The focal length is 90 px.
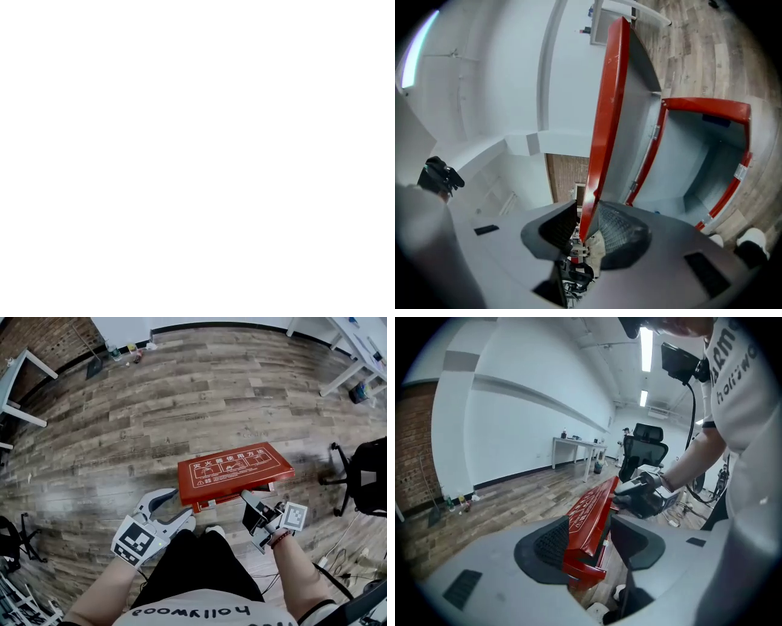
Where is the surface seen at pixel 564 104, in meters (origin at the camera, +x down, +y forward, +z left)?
(-0.895, 1.427, 0.403)

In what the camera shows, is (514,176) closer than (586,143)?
No

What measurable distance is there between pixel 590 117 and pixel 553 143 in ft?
2.695

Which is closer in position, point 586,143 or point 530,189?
point 586,143

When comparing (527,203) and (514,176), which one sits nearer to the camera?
(514,176)

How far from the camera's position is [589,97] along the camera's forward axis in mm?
1384

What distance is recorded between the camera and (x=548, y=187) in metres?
2.269

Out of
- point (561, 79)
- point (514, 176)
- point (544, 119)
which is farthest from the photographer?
point (514, 176)

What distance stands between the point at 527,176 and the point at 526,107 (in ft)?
5.385

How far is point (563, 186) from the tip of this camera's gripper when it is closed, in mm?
2536

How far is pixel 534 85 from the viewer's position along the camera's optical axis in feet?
3.666

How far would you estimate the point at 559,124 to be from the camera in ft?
5.261

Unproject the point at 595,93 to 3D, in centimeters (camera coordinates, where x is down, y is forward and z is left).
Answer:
(-104.4, 136.0, -11.4)

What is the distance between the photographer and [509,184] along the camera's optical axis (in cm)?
222.7

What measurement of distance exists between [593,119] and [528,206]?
366.7 centimetres

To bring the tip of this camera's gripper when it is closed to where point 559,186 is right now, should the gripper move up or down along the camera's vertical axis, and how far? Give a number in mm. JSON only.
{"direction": "down", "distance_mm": 805}

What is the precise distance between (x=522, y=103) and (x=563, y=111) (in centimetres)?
72.9

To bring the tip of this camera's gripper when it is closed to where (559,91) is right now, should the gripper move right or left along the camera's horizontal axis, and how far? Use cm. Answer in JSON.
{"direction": "left", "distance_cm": 46.8}

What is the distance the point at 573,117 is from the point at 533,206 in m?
3.309

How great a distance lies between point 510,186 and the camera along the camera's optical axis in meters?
2.280

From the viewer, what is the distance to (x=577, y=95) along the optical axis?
1.362m

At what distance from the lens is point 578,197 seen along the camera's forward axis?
2593mm

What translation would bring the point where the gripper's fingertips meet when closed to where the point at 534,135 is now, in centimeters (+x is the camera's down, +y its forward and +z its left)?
(-41.3, 134.4, 94.5)

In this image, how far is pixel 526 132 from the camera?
1.415 meters

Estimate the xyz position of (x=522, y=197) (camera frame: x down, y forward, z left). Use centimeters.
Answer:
(137.3, 251.5, 218.8)

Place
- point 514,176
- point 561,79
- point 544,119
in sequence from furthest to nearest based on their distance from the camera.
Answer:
1. point 514,176
2. point 544,119
3. point 561,79

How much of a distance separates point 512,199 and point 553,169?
6.443 ft
